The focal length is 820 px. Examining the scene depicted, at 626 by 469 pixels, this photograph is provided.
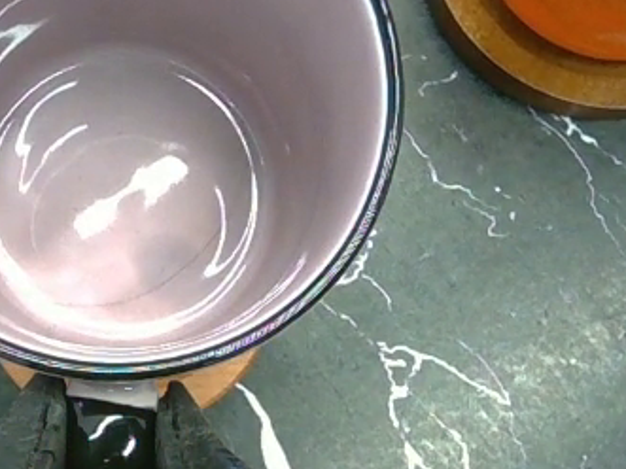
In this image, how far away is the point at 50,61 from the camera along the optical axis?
157mm

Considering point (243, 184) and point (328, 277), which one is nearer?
point (328, 277)

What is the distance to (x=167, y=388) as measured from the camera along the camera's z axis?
0.423 feet

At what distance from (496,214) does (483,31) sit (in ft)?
0.178

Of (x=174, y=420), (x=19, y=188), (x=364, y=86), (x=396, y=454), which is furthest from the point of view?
(x=396, y=454)

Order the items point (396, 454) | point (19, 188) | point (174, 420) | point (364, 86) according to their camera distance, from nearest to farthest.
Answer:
point (174, 420)
point (364, 86)
point (19, 188)
point (396, 454)

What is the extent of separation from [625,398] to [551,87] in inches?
3.68

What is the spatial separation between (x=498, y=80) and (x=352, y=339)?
0.089 meters

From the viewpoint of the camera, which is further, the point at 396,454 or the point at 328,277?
the point at 396,454

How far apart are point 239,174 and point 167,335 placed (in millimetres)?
39

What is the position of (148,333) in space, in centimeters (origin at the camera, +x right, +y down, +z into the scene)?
(-3.1, 1.9, 15.0)

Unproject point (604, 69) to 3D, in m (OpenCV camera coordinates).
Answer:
(0.082, -0.047, 0.266)

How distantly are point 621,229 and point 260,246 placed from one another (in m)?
0.148

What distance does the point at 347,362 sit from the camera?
251 millimetres

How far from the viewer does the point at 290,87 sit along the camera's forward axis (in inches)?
6.04

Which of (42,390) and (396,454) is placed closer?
(42,390)

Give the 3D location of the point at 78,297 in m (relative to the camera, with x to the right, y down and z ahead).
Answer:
(-0.047, 0.012, 0.158)

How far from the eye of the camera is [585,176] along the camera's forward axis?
10.71 inches

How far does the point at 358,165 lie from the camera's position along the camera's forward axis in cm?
13.5

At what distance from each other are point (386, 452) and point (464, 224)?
0.073 m

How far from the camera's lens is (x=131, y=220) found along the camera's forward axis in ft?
0.535

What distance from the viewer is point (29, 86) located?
0.516 ft

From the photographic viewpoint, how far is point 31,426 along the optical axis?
106mm
